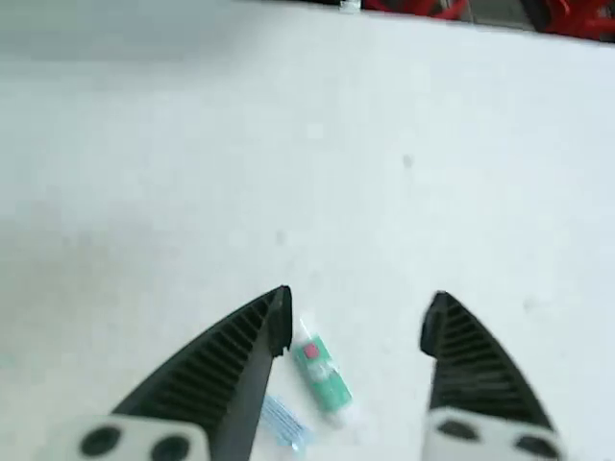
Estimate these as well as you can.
farther one between the point at 234,140 and the glue stick at 322,379 - the point at 234,140
range the eraser at 283,424 to the glue stick at 322,379 - 35 mm
the point at 9,397 → the point at 387,357 length - 242 mm
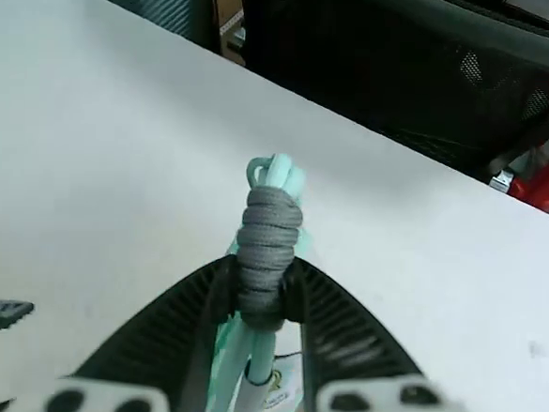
farther one between the point at 270,264 and the point at 365,206 - the point at 365,206
range the point at 468,180 to the point at 365,206 - 134 mm
the point at 348,359 → the point at 110,227 length - 361 mm
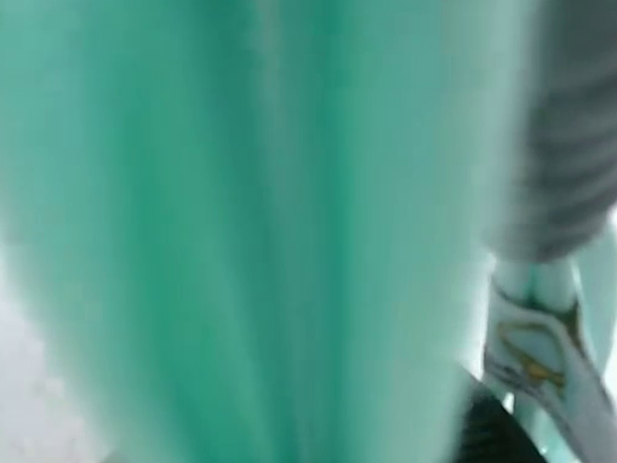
farther one between the point at 10,430 and the point at 9,316 - the point at 9,316
range the point at 15,393 to the point at 22,450 - 29 mm
the point at 55,381 → the point at 10,313 length - 51 mm
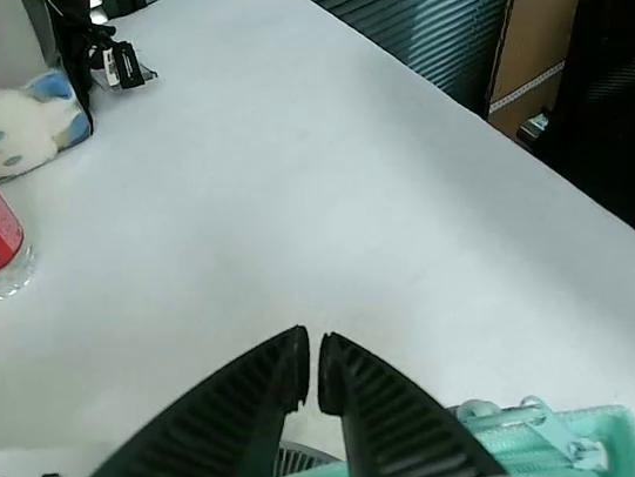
farther one between the point at 380,267 and the point at 198,113 - the point at 198,113
range the point at 506,363 to the toy at 14,119 - 427 mm
the point at 413,360 → the point at 398,213 length - 131 mm
